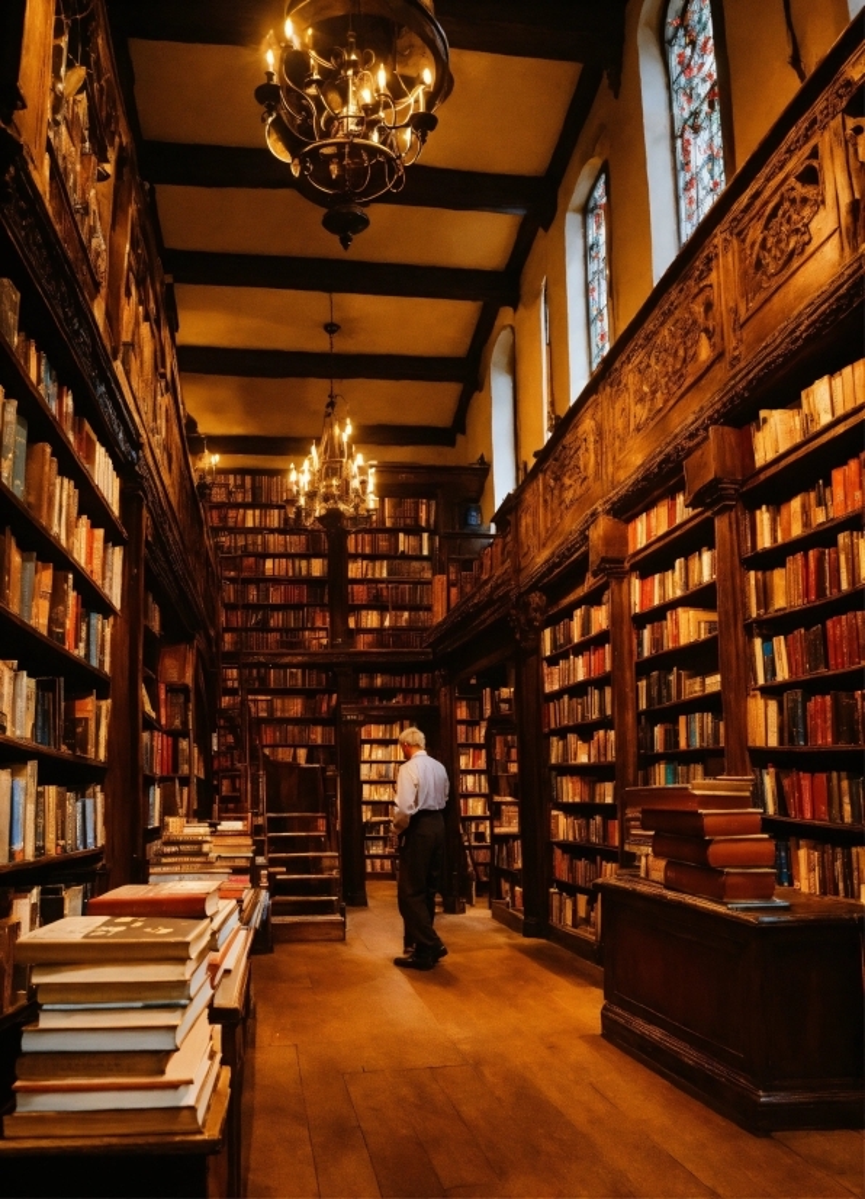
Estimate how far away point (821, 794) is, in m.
3.744
